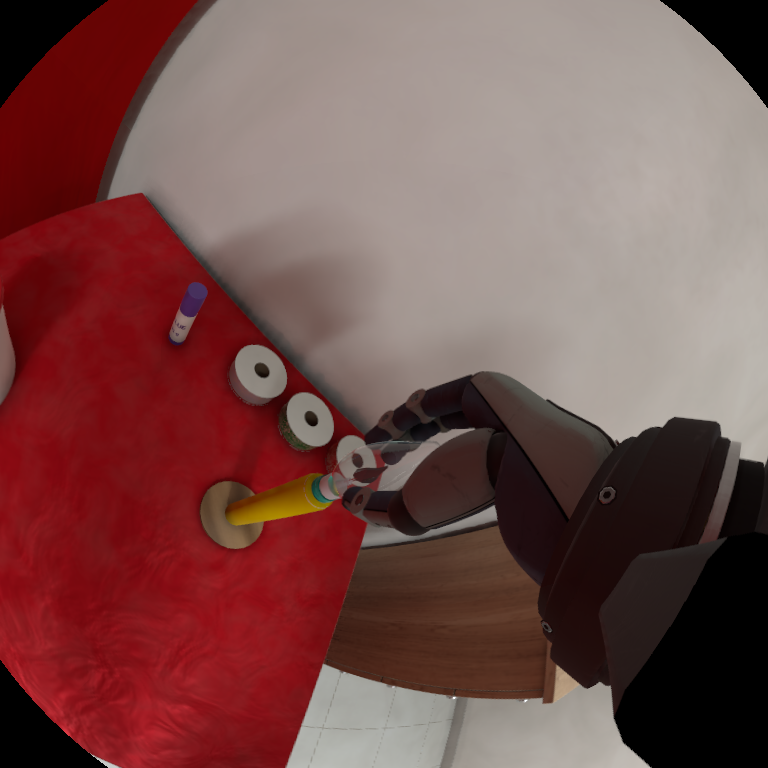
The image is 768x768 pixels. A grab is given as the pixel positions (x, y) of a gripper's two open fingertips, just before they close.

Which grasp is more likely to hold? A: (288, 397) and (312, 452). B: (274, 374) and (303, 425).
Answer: A

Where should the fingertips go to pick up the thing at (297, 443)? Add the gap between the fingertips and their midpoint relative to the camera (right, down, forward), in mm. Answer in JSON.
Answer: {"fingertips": [[287, 398], [319, 448]], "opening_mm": 90, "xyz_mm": [-122, 60, 415]}

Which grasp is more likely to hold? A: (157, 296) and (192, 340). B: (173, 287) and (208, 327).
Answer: B

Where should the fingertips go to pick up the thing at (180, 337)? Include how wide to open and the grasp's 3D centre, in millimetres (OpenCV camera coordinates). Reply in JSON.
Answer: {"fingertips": [[173, 299], [205, 314]], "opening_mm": 46, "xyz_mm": [-230, -91, 274]}

